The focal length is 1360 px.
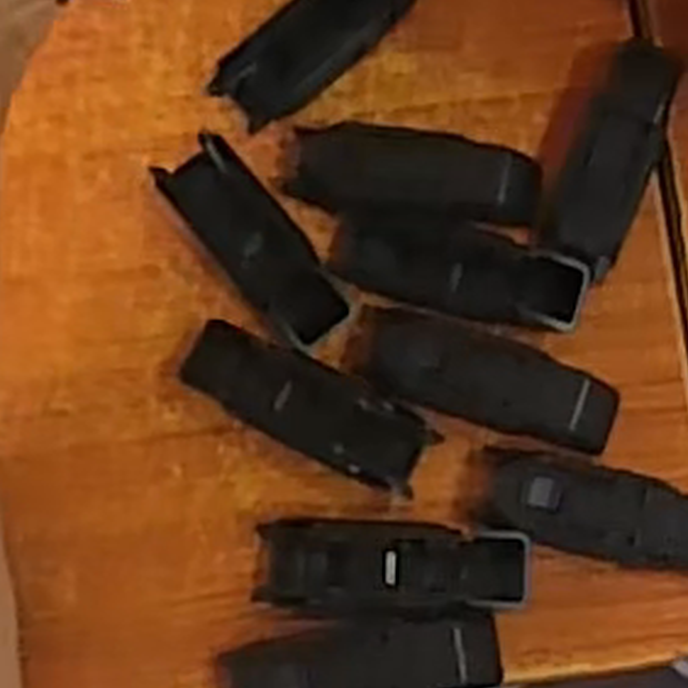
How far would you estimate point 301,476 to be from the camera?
0.36 metres

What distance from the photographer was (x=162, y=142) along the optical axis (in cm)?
38.9

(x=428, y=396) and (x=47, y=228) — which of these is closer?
(x=428, y=396)

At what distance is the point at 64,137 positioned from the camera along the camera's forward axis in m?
0.39

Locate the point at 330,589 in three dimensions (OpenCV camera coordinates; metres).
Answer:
(-0.003, 0.060, 0.336)

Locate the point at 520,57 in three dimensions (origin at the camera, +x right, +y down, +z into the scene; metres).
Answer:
(0.050, -0.081, 0.386)

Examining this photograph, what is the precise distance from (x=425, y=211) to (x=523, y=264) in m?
0.03

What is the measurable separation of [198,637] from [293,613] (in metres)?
0.03

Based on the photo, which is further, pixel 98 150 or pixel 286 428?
pixel 98 150

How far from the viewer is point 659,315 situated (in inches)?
14.16

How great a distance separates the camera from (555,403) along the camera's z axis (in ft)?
1.12

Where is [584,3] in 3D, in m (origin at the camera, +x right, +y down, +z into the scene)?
(0.069, -0.097, 0.388)

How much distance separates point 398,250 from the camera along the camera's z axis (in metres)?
0.36

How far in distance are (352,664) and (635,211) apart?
14.2 cm

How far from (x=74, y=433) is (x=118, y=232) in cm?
5.6

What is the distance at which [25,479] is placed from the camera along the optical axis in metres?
0.37

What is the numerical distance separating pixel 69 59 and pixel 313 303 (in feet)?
0.35

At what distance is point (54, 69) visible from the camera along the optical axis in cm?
39.8

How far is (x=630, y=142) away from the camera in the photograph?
1.176 ft

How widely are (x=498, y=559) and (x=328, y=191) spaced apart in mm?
108
